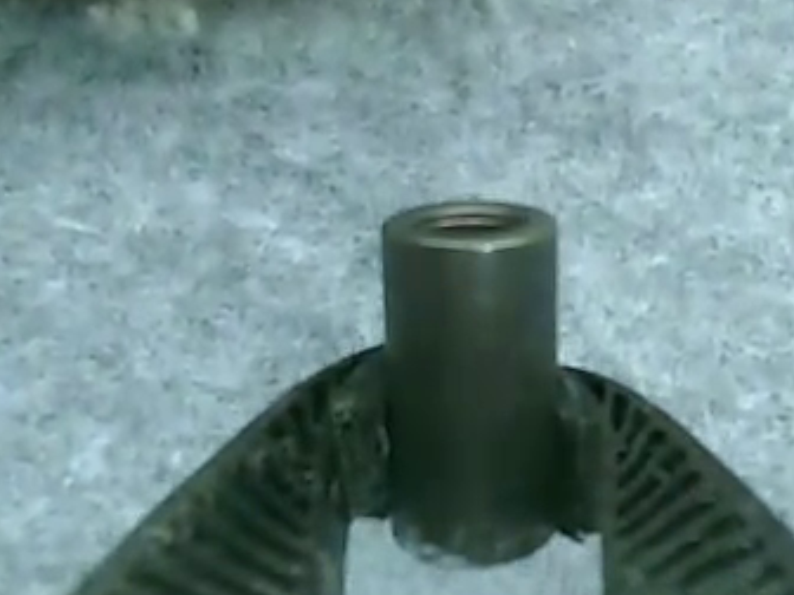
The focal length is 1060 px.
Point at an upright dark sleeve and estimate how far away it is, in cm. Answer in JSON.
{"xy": [471, 362], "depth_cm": 10.9}
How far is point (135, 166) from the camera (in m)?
0.169
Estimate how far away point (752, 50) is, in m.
0.168
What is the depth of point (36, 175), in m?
0.169
